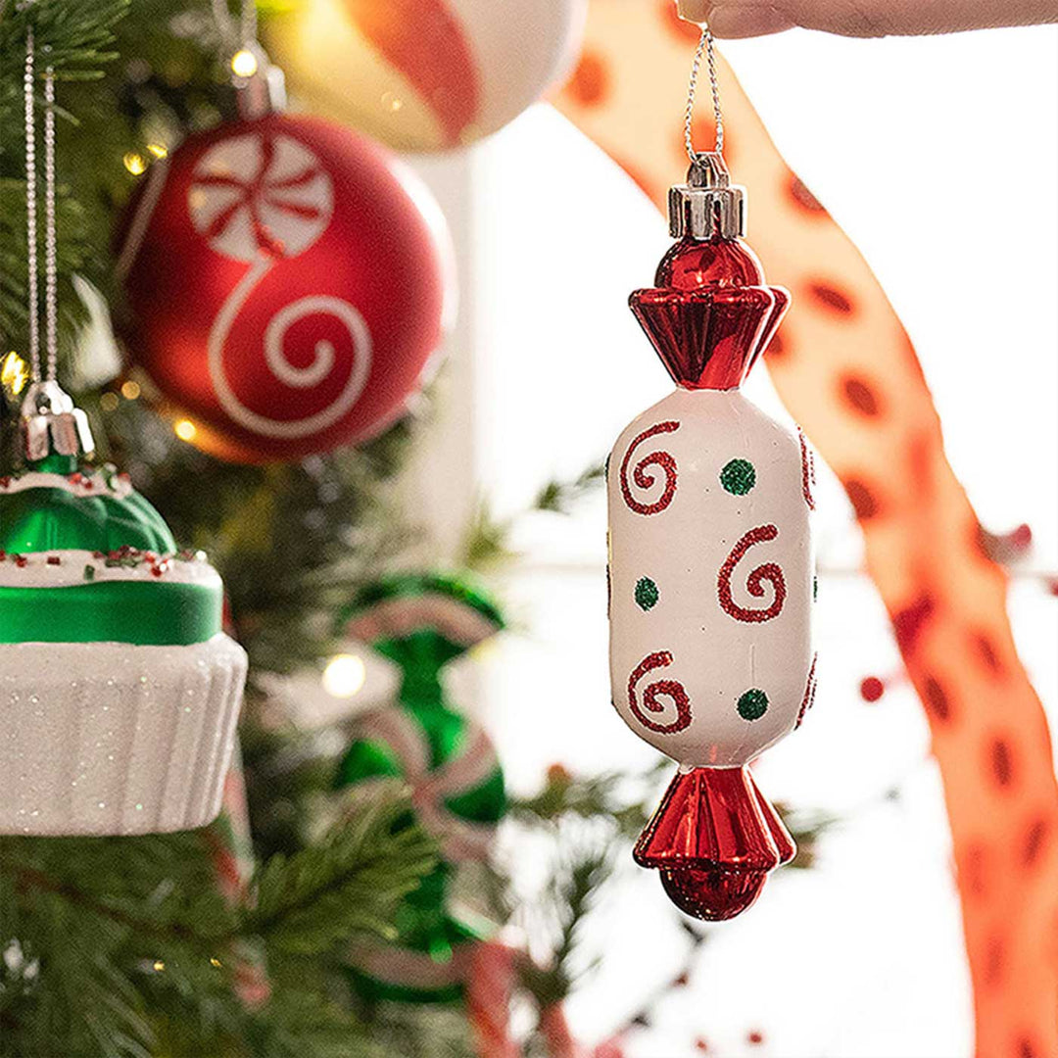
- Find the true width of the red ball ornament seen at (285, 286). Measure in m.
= 0.061
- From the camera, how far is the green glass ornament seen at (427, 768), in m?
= 0.546
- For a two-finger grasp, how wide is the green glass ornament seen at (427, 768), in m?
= 0.035
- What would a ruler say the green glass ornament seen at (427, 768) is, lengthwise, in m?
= 0.091
